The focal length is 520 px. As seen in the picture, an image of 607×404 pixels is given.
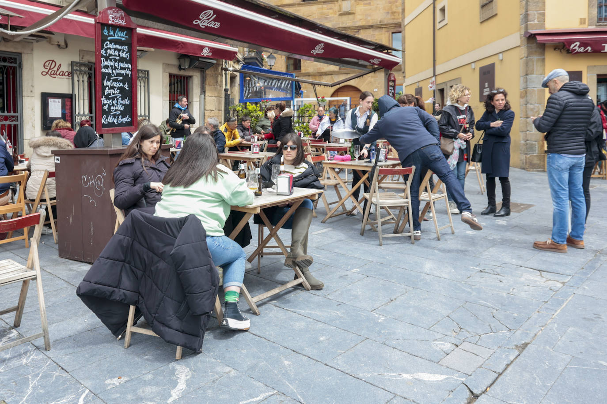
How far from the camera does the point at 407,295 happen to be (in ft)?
13.5

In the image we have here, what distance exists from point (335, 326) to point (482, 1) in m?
15.1

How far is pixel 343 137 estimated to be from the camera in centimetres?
697

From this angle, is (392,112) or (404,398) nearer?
(404,398)

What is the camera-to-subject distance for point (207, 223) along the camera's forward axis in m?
3.30

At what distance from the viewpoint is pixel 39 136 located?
32.7 ft

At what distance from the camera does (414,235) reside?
19.4ft

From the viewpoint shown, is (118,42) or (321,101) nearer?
(118,42)

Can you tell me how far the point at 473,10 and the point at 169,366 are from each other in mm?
16625

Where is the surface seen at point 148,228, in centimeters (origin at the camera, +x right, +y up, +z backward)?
(-87, -15, -294)

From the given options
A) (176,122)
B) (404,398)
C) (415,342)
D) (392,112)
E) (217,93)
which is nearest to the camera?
(404,398)

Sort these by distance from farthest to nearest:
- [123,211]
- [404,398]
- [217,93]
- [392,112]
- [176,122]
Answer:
[217,93] → [176,122] → [392,112] → [123,211] → [404,398]

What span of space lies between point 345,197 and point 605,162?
24.3ft

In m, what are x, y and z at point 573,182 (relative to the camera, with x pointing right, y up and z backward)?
(2.79, 0.20, -5.42)

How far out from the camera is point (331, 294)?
4.12 meters

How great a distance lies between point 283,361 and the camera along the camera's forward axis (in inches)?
117

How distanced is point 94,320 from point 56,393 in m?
1.02

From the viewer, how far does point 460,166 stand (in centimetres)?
764

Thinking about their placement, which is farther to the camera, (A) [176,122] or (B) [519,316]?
(A) [176,122]

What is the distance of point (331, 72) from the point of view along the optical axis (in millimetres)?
30875

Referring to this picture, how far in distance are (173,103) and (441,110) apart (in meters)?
8.15

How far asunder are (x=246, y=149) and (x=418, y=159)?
717cm

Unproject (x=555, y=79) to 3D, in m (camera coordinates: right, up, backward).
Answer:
(2.59, 1.26, -5.38)
